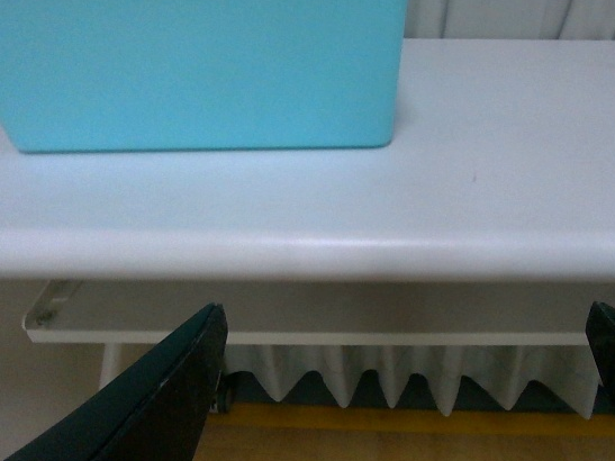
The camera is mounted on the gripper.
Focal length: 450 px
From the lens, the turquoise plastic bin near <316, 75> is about 287 millimetres away.
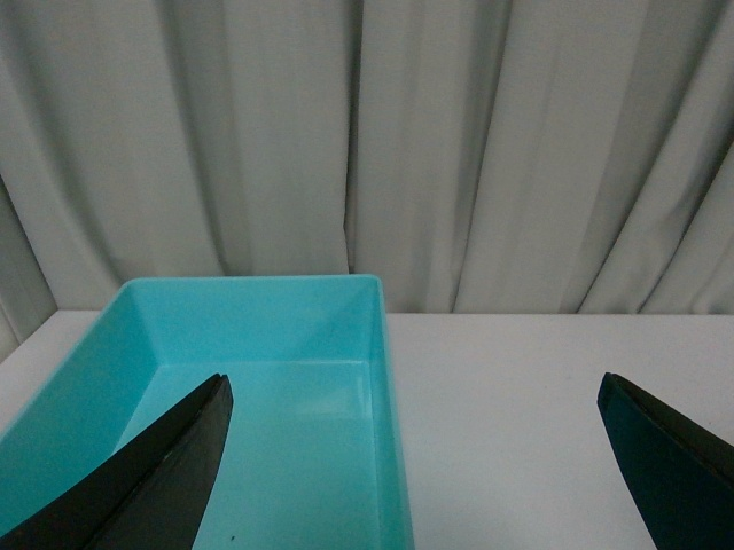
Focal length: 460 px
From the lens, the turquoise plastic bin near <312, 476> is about 361 millimetres away.
